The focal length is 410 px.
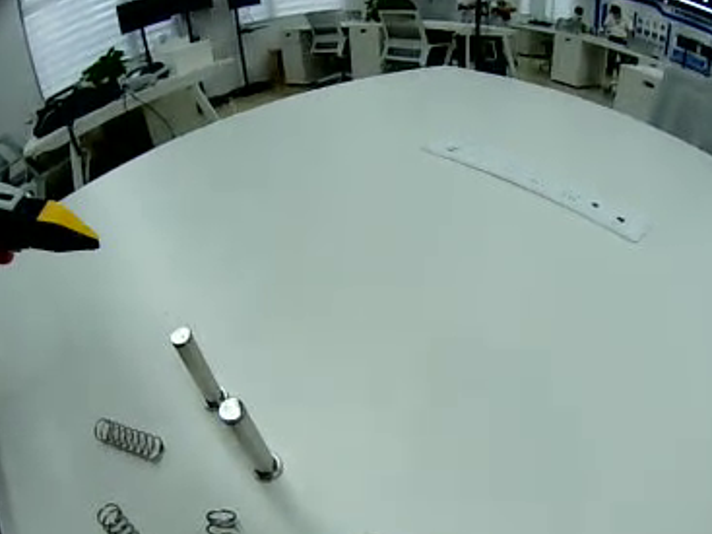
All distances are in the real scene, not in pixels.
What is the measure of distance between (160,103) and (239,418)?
2.884 meters

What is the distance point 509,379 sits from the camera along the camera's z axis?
22.7 centimetres

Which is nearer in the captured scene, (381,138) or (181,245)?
(181,245)

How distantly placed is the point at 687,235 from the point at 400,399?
1.291ft

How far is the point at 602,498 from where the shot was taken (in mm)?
158

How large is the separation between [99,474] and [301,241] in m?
0.251

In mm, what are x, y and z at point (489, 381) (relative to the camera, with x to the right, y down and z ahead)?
(80, 66, 227)

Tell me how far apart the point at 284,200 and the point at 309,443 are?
0.289 metres

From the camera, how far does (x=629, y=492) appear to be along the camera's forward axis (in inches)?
6.17

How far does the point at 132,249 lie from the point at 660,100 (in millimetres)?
1360

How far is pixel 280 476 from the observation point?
190 millimetres

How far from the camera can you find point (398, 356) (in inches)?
9.81

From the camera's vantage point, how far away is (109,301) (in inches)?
13.06

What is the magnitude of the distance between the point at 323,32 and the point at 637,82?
3.176 meters

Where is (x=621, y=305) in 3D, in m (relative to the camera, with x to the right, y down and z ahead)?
(0.206, 0.020, 0.271)

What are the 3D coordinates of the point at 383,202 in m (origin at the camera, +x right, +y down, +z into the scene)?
(0.027, -0.065, 0.410)

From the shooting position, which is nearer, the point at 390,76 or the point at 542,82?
the point at 390,76

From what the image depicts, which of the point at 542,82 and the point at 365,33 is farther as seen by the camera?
the point at 542,82

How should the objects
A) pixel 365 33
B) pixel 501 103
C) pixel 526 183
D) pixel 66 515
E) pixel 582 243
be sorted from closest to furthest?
pixel 66 515, pixel 582 243, pixel 526 183, pixel 501 103, pixel 365 33

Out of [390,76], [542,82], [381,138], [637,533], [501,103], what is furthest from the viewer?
[542,82]

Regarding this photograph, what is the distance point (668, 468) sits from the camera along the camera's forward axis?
0.162 m

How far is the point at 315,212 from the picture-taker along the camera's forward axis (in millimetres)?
406

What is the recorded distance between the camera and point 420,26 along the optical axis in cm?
312.2
